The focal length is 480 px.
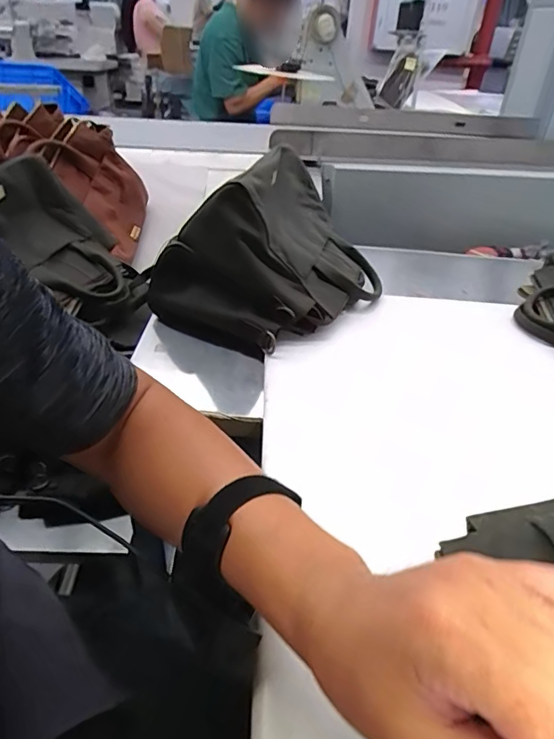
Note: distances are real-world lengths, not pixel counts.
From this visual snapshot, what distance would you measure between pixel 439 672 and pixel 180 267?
1.691 feet

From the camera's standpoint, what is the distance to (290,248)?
0.606 meters

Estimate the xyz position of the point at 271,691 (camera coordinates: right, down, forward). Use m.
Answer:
(-0.003, 0.187, 0.282)

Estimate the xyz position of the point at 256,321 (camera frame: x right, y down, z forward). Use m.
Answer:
(-0.024, -0.057, 0.575)

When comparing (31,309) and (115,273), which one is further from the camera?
(115,273)

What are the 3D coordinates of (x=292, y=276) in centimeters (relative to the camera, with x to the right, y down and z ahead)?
(1.8, -11.3, 58.7)

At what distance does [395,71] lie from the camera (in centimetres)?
192.2

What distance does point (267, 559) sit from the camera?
0.836 feet

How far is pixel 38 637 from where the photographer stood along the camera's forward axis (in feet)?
1.189

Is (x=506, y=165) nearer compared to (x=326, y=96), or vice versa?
(x=506, y=165)

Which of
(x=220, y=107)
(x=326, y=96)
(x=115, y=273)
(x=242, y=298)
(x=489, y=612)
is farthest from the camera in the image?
(x=220, y=107)

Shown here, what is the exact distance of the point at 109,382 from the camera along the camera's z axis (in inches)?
13.60

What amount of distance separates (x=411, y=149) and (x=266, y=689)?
3.853 ft

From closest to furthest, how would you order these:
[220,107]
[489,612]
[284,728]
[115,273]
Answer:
[489,612] < [284,728] < [115,273] < [220,107]

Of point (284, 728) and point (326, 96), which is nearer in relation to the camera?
point (284, 728)

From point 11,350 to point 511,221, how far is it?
1.189 metres

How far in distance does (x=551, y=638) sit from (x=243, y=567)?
15.4 cm

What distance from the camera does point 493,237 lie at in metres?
1.204

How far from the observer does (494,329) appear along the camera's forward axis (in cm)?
65.8

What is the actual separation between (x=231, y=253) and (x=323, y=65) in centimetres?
165.9

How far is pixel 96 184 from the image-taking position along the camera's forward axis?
91.2 centimetres

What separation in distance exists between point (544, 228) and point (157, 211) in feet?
2.984

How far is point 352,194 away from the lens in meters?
1.181
